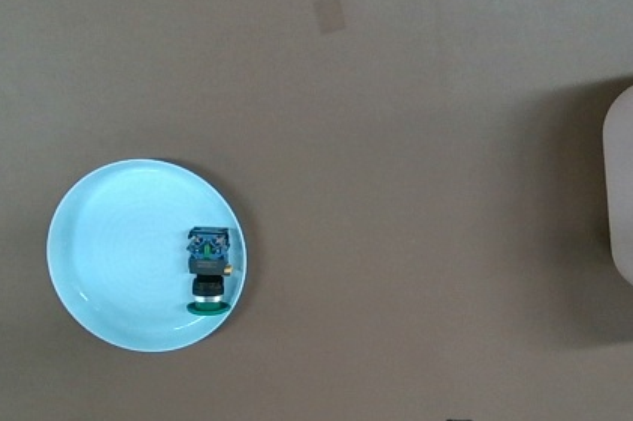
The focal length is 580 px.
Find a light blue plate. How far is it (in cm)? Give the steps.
Pixel: (122, 221)
Endpoints: (47, 255), (245, 255)
Apparent span = 245 − 47 = 198 px
True span ≈ 18.5 cm
Distance from the camera = focal length × true span ÷ apparent span = 580 × 18.5 ÷ 198 = 54.2 cm
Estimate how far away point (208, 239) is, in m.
0.526
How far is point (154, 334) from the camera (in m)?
0.564
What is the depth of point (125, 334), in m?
0.562
